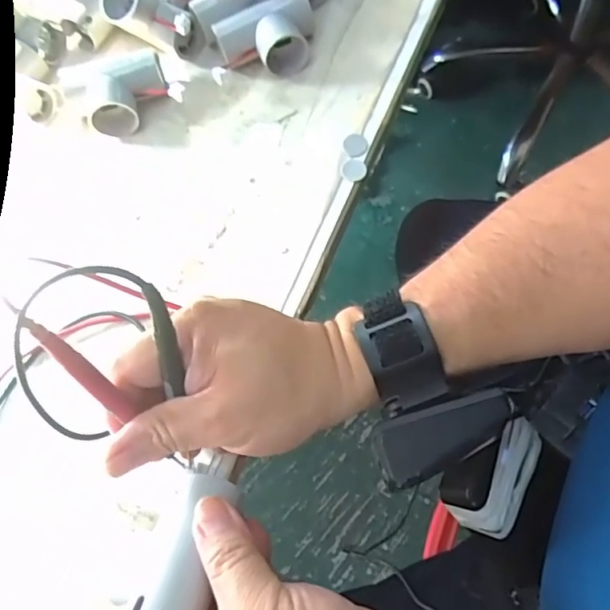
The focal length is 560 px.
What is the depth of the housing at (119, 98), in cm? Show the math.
Edge pixels: (62, 87), (159, 62)
Actual size ≈ 7.5 cm
Size in the image = √((159 - 62)² + (87 - 62)²) = 100 px
Depth = focal length × actual size / size in the image = 560 × 7.5 / 100 = 42.0 cm
